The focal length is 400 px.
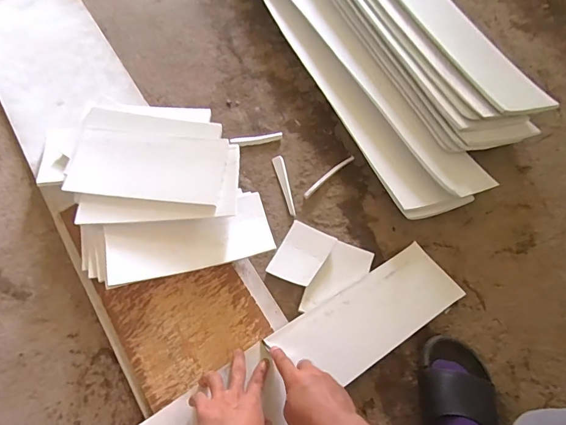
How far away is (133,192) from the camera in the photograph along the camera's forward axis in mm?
674

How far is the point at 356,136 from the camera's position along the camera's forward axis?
814 millimetres

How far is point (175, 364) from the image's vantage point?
25.38 inches

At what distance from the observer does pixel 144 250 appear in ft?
2.180

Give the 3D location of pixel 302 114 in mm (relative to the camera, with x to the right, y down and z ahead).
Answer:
(44, -222, 897)

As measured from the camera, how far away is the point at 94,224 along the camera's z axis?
693 mm

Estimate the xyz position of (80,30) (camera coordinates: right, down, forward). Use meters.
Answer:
(-0.492, -0.441, 0.957)

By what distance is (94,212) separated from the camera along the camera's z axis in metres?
0.668

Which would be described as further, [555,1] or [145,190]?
[555,1]

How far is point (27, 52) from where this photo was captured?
3.029 ft

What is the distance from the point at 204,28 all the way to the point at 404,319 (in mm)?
827

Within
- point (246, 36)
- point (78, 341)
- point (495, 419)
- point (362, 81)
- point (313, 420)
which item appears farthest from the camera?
point (246, 36)

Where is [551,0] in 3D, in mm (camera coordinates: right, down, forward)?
(719, -566, 1067)

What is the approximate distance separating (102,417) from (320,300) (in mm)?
398

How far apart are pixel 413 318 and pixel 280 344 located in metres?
0.239

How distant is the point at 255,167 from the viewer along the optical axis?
835 millimetres

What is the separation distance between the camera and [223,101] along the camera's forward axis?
0.906m

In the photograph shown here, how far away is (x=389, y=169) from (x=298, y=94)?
11.44 inches

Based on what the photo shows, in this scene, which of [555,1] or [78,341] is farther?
[555,1]

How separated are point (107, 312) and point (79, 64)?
1.954 feet

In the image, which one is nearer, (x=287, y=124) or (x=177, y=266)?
(x=177, y=266)

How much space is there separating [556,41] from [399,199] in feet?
2.240

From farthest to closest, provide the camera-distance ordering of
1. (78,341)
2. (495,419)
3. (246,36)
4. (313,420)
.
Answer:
(246,36) → (78,341) → (495,419) → (313,420)
